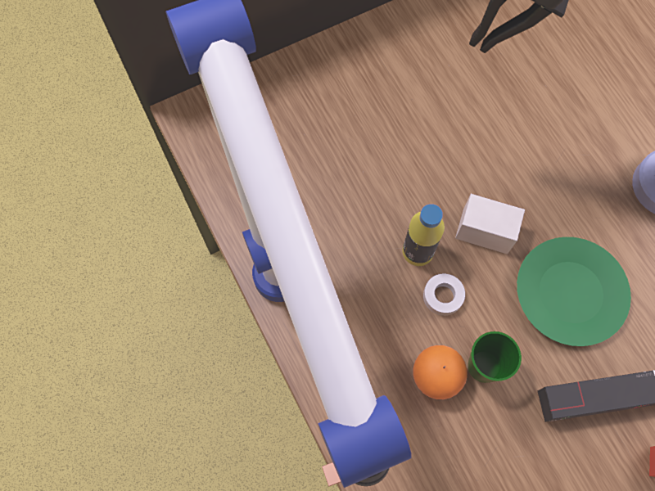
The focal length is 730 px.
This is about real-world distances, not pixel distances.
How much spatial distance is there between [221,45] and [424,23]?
27.88 inches

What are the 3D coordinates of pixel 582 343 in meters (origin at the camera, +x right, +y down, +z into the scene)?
(0.376, 0.144, 1.078)

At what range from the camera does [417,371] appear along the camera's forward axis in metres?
1.026

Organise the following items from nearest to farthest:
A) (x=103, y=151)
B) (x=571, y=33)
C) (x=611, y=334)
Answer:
(x=611, y=334), (x=571, y=33), (x=103, y=151)

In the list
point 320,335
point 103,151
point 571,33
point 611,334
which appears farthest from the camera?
point 103,151

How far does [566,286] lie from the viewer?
1.119m

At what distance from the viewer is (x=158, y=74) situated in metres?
1.161

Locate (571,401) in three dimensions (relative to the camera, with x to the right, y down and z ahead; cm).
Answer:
(34.1, 21.8, 102.4)

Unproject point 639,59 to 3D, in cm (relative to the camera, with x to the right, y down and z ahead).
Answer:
(53.8, -32.1, 125.9)

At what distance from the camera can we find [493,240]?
1.109m

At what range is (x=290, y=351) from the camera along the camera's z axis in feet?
3.568

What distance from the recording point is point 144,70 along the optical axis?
113.7 cm

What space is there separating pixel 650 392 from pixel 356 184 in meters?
0.531

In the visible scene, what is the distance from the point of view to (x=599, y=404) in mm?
1022

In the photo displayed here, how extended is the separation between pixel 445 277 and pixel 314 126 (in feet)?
1.100

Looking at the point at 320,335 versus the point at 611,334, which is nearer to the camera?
the point at 320,335

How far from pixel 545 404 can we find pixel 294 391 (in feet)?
1.181

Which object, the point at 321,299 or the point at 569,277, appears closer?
the point at 321,299

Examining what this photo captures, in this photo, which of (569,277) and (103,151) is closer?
(569,277)

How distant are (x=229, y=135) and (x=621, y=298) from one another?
0.714m

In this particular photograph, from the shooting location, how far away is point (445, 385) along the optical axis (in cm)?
100.8

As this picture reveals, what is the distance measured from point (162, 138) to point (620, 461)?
0.922 meters

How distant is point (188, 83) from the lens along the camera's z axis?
122.1 centimetres
